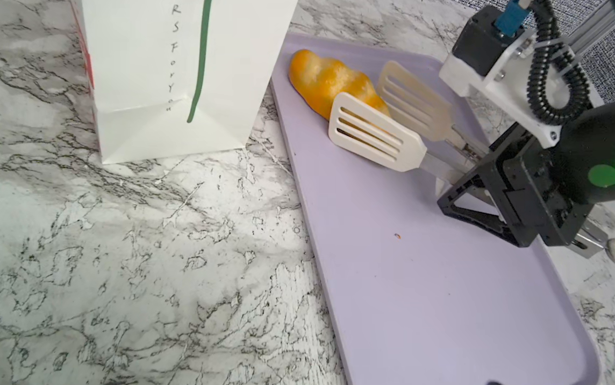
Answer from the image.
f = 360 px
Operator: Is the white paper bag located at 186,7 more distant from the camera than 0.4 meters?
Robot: No.
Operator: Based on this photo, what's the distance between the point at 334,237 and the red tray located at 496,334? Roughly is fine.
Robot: No red tray in this image.
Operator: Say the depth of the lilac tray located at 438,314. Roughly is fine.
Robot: 0.31 meters.
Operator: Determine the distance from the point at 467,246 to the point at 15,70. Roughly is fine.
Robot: 0.41 meters.
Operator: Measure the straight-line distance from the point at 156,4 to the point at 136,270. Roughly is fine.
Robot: 0.15 meters.
